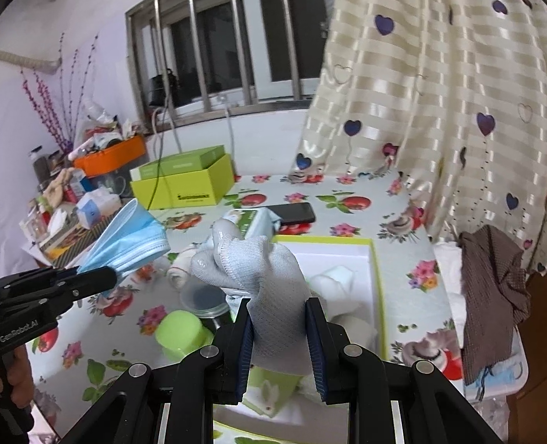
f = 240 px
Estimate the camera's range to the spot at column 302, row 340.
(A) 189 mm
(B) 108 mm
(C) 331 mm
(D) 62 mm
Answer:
(B)
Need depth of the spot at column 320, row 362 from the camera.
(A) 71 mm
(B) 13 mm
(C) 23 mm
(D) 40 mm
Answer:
(A)
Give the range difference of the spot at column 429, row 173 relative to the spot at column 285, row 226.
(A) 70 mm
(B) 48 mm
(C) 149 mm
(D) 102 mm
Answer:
(A)
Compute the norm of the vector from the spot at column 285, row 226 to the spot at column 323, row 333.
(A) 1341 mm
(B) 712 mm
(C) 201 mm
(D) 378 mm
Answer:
(D)
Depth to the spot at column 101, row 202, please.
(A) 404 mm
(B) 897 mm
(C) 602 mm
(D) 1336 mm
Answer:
(C)
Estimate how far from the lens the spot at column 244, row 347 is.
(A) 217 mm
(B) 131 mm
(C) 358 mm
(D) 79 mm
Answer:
(D)
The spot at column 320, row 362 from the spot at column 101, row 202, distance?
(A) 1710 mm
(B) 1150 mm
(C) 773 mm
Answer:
(C)
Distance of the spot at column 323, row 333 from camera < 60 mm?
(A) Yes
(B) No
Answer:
(B)
